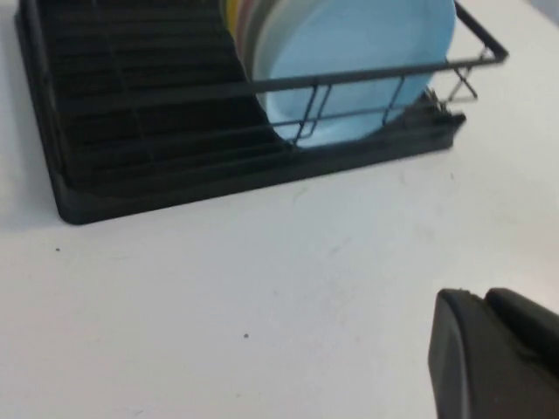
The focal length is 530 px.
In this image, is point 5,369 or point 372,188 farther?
point 372,188

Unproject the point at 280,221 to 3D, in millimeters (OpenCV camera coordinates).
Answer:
(-1, 5, 415)

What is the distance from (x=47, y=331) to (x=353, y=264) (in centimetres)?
21.5

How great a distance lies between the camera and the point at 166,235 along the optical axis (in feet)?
1.271

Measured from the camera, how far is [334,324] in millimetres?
371

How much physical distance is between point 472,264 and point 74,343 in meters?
0.299

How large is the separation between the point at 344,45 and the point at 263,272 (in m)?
0.183

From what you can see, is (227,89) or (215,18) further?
(215,18)

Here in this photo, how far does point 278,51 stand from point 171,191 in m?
0.129

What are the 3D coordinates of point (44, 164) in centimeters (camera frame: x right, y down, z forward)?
(-18.0, -3.8, 40.6)

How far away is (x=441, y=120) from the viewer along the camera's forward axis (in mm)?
502

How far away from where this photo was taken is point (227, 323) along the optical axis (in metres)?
0.355

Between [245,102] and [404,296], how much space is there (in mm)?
212

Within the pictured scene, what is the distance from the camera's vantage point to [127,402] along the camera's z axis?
313 millimetres

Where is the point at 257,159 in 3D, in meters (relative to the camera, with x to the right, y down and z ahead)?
(-0.019, -0.044, 0.420)

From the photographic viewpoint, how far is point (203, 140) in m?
0.432

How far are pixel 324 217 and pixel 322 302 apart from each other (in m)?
0.076

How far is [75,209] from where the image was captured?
376 millimetres

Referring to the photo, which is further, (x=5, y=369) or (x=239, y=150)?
(x=239, y=150)

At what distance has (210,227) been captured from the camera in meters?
0.399

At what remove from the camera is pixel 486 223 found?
0.457m
